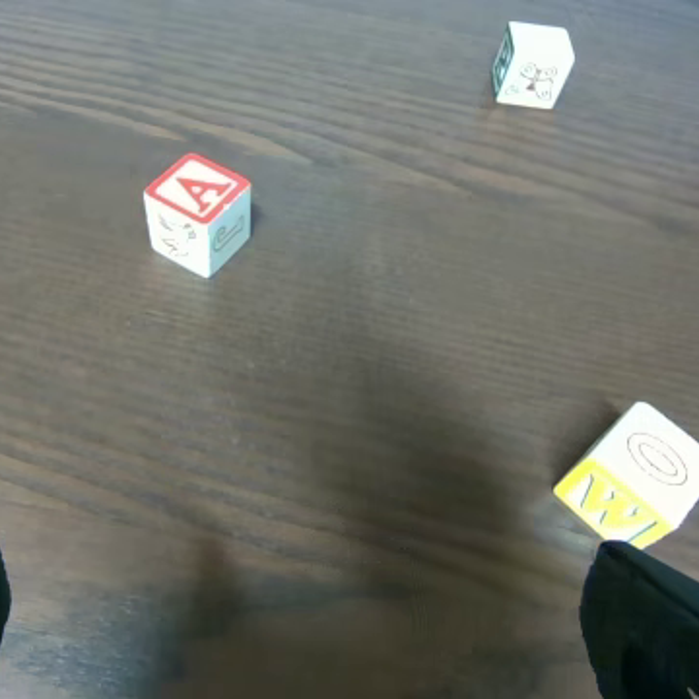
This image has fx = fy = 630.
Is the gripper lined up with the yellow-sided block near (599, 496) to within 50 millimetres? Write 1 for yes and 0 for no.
0
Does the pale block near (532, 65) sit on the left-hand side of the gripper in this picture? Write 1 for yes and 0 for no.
0
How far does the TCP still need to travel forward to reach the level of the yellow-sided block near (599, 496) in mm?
83 millimetres
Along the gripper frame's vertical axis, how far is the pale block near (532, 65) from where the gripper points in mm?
Up: 63 millimetres
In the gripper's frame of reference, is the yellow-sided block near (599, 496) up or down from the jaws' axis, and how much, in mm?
Down: 52 millimetres
